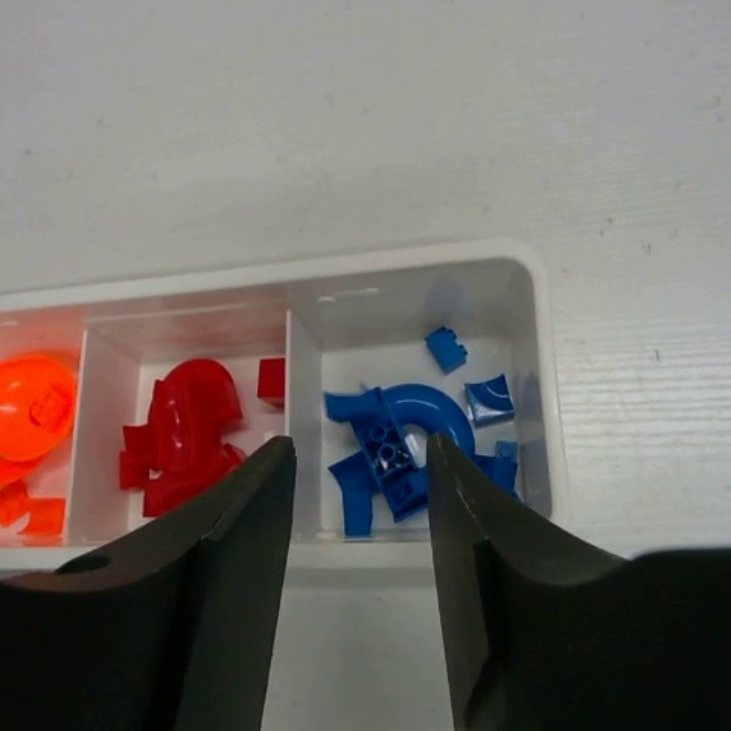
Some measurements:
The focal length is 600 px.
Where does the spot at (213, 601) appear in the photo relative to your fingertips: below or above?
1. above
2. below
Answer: 2.
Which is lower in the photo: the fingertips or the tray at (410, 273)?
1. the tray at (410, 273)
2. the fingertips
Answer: 2.
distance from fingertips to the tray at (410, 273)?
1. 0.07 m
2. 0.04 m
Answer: 1.
